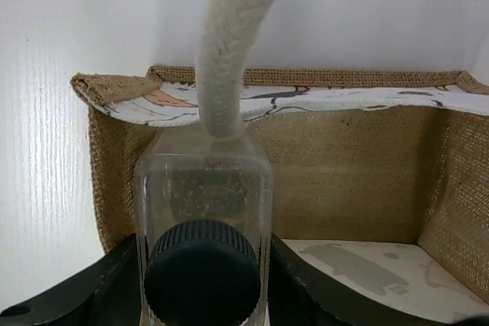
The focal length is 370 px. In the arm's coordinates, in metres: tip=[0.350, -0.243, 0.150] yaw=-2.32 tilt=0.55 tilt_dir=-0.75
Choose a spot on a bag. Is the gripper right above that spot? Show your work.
Bag: pixel (344, 171)
Going straight down, the gripper lands at: (202, 242)
Gap right in the image ~ 0.104 m
Gap up in the image ~ -0.004 m
Image right, in the arm's axes = (cos(yaw), sin(yaw)) = (cos(-2.32), sin(-2.32)) = (-0.681, -0.732)
Image up, in the arm's axes = (-sin(yaw), cos(yaw)) = (0.732, -0.681)
Move = gap right * image right + gap up * image up = 0.104 * (-0.681, -0.732) + (-0.004) * (0.732, -0.681) = (-0.074, -0.073) m
New position = tip + move = (0.350, -0.243) + (-0.074, -0.073) = (0.276, -0.316) m
Distance to move = sqrt((-0.074)**2 + (-0.073)**2) = 0.104 m
Lined up (within 0.02 m)? 0.104 >= 0.02, so no
